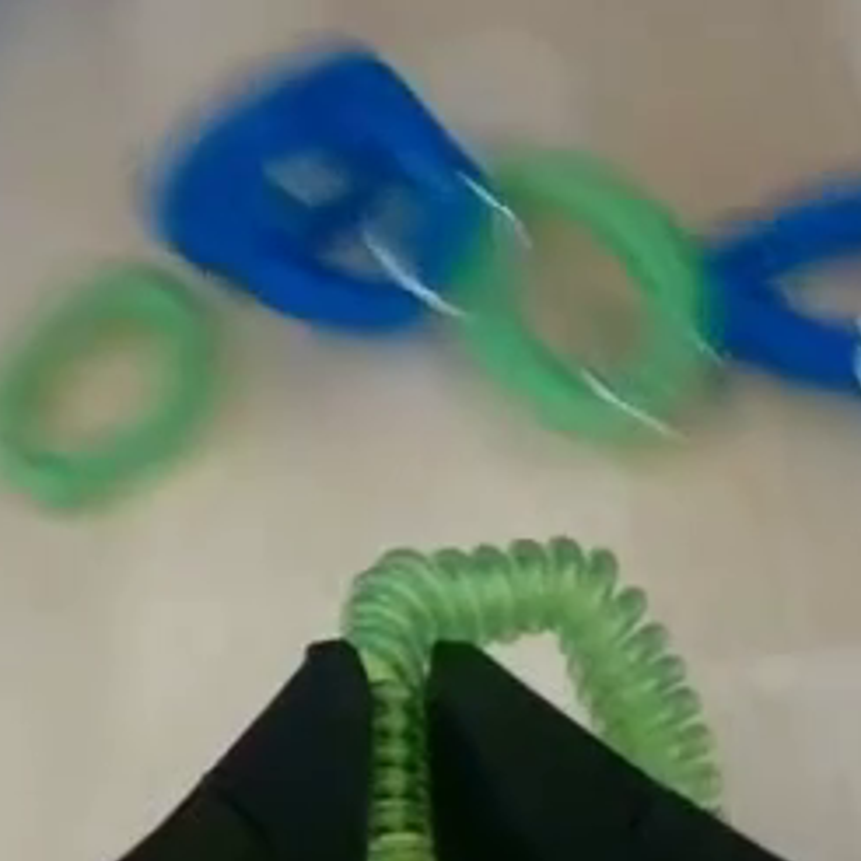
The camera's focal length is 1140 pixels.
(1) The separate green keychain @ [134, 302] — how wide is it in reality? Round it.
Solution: 5 cm
